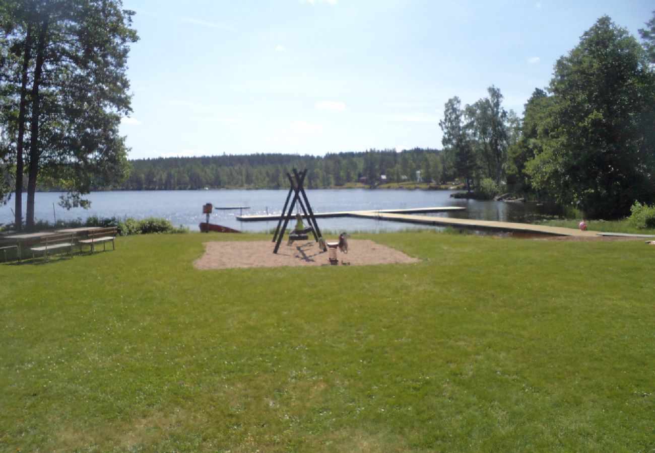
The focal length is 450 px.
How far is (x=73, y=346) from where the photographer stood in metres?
6.84

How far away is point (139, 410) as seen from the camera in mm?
5219

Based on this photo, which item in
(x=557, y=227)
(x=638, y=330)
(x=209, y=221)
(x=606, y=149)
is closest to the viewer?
(x=638, y=330)

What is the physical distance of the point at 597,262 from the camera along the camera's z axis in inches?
472

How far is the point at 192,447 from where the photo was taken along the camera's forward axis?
4.62 m

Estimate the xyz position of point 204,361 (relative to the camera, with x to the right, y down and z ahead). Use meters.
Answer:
(-1.75, 1.93, 6.34)

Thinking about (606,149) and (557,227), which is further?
(606,149)

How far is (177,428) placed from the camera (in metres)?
4.89

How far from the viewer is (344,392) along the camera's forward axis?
555 centimetres

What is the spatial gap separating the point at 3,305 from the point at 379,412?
25.9ft

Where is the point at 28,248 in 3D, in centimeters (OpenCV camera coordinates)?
(-985, 72, 1468)

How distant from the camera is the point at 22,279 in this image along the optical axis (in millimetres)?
10883

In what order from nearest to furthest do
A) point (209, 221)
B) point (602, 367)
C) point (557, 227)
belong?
point (602, 367), point (557, 227), point (209, 221)

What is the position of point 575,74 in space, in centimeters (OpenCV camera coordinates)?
(1847, -1134, 3312)

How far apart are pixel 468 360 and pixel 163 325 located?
16.5 feet

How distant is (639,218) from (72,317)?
83.0 ft

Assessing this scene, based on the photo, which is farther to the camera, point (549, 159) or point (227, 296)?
point (549, 159)

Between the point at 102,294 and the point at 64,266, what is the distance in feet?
13.5

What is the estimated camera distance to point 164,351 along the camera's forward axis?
6707 millimetres

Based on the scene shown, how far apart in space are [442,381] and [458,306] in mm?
2978

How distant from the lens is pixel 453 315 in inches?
316

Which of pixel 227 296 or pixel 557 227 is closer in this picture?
pixel 227 296

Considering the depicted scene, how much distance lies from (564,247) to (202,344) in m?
13.0
